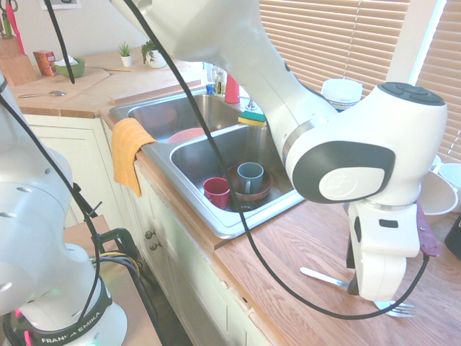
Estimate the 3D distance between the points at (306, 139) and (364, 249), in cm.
15.4
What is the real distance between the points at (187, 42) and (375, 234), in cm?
29.6
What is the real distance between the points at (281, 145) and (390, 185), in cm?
13.5
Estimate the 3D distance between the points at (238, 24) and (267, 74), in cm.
12.8
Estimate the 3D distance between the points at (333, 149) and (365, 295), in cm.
20.8
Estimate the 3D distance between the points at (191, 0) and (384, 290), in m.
0.380
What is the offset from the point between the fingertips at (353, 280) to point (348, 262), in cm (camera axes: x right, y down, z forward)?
0.2, -2.3, 2.4
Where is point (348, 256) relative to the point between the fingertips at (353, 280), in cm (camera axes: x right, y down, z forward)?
-0.2, -3.6, 1.6
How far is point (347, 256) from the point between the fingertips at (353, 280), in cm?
4.0
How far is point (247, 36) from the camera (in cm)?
27.3
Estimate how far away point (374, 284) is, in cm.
35.3
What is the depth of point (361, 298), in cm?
46.4
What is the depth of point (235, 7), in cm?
21.6
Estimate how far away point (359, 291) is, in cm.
37.1
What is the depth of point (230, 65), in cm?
32.8
